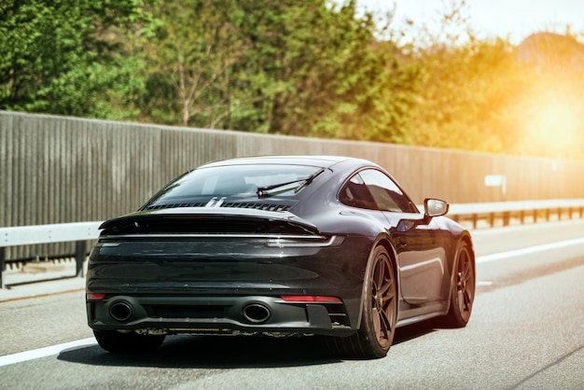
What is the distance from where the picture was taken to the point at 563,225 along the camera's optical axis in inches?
1356

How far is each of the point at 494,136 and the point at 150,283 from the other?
6985cm

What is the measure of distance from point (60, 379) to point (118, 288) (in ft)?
2.20

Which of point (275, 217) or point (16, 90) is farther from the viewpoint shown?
point (16, 90)

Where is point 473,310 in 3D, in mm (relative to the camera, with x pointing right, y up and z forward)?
(1822, -1157, 11219)

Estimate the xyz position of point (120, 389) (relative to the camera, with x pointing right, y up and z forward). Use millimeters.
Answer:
(-988, -1123, 6449)

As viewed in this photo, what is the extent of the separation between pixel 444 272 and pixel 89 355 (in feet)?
10.1

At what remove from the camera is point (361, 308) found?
7.19 m

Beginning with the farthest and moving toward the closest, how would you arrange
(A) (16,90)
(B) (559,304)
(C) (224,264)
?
1. (A) (16,90)
2. (B) (559,304)
3. (C) (224,264)

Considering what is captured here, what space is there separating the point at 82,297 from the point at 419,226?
506 centimetres

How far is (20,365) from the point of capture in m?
7.47

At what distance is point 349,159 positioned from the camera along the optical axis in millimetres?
8406

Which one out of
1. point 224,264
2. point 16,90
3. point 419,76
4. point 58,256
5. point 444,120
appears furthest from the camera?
point 444,120

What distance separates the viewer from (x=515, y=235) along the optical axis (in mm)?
27344

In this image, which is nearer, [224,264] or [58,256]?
[224,264]

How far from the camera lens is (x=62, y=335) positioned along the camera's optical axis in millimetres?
9086

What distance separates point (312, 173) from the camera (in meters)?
7.87

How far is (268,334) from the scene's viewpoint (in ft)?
23.0

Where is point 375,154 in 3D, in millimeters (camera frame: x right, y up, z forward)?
(2263, 1100, 30281)

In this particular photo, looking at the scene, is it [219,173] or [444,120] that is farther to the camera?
[444,120]

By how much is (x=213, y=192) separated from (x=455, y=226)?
2.89 meters

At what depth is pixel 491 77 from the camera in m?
75.9

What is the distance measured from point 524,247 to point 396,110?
103ft
